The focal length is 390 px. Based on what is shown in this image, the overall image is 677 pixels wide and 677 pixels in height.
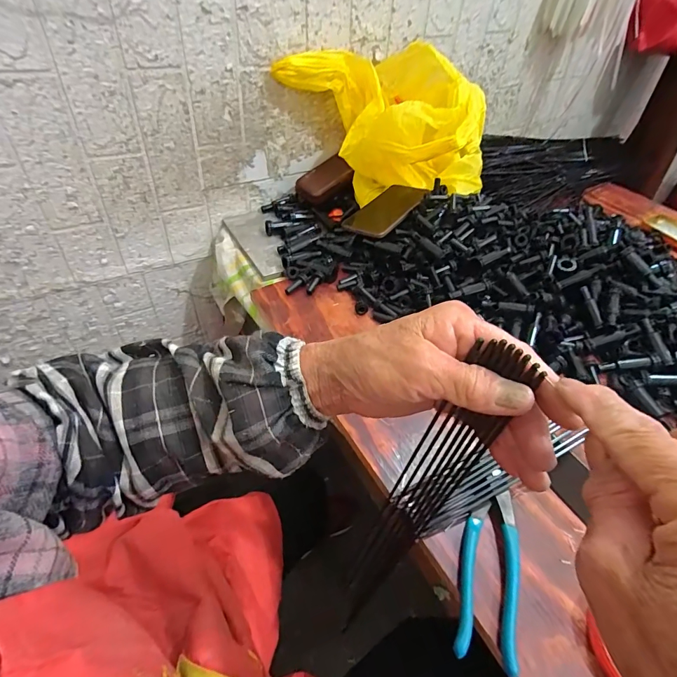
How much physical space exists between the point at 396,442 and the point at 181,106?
0.565 m

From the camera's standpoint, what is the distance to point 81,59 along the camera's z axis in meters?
0.496

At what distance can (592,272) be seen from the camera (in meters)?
0.535

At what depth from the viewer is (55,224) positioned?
1.947ft

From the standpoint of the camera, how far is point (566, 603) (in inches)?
12.53

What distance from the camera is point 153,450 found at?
259 millimetres

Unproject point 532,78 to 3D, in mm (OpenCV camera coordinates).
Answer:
(444, -594, 894)

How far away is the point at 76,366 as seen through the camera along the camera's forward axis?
11.38 inches

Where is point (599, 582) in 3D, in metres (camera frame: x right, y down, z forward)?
(0.091, 0.085, 0.137)

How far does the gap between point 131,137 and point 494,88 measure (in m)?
0.744

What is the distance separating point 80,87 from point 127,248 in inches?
9.35

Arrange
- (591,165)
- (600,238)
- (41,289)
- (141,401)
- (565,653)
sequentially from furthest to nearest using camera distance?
(591,165) → (41,289) → (600,238) → (565,653) → (141,401)

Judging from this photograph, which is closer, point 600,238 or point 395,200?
point 600,238

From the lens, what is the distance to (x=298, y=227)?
68.3cm

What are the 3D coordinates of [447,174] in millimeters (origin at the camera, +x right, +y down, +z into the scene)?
(187, -282, 673)

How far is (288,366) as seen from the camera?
25.4cm

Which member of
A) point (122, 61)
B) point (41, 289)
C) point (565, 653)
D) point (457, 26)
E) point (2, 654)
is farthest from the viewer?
point (457, 26)

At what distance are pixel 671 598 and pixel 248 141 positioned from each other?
0.722m

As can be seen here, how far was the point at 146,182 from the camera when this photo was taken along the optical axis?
0.622 metres

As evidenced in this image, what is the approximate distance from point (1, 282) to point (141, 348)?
48.8cm

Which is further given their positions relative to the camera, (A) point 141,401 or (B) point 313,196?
(B) point 313,196

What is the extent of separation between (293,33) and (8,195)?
468mm

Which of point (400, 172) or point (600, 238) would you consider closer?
point (600, 238)
